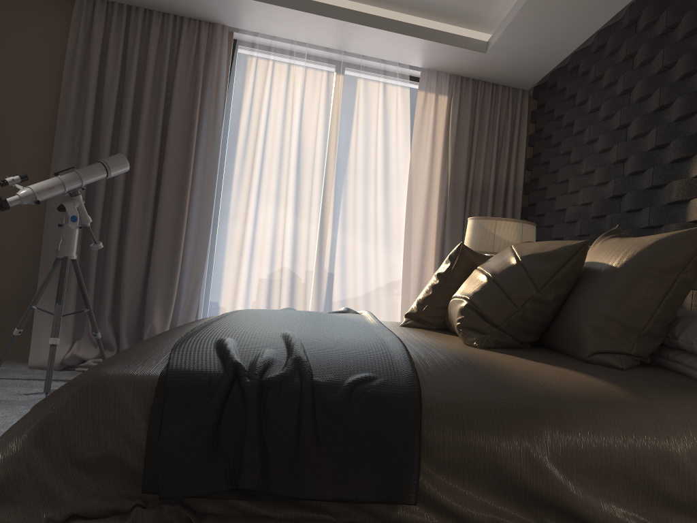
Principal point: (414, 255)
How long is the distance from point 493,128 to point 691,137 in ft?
8.11

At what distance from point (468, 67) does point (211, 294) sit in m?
2.60

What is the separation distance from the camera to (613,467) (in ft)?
4.52

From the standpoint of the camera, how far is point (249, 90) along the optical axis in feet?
14.6

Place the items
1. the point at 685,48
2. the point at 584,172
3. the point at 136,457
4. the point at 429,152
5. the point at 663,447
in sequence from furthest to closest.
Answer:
1. the point at 429,152
2. the point at 584,172
3. the point at 685,48
4. the point at 663,447
5. the point at 136,457

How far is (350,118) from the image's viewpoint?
464 centimetres

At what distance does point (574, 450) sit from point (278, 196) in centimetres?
348

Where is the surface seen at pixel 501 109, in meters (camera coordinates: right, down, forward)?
(0.74, -1.23, 5.03)

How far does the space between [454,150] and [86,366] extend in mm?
3101

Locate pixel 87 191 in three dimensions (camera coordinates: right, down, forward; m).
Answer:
(-2.22, -0.44, 4.07)

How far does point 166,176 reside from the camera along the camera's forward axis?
13.5ft

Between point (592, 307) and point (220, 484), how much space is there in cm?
122

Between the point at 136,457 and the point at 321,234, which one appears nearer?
the point at 136,457

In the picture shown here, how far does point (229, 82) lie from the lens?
4368mm

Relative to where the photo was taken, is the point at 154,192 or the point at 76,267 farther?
the point at 154,192

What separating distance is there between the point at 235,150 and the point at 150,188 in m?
0.65

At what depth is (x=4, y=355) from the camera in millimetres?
3455

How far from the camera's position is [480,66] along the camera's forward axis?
4.63 m

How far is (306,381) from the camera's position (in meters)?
1.31

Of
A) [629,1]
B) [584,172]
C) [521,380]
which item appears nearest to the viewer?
[521,380]

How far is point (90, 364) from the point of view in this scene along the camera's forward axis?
3.89 metres

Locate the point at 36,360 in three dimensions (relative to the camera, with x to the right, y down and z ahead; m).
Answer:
(-2.41, 0.67, 3.82)

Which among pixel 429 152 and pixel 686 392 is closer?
pixel 686 392
